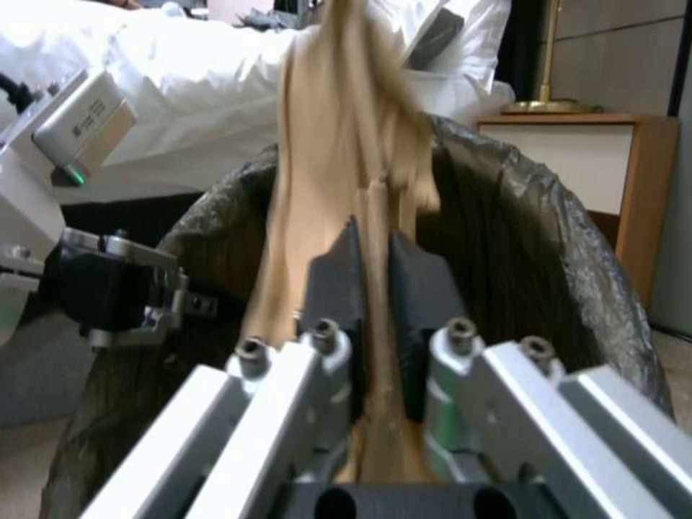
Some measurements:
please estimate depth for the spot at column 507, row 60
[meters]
1.140
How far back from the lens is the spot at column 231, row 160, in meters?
0.638
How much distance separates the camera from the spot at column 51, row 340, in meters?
0.558
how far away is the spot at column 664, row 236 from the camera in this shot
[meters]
0.911
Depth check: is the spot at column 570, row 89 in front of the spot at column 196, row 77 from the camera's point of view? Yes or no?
No
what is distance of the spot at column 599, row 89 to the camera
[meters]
0.982
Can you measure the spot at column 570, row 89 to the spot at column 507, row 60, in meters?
0.205
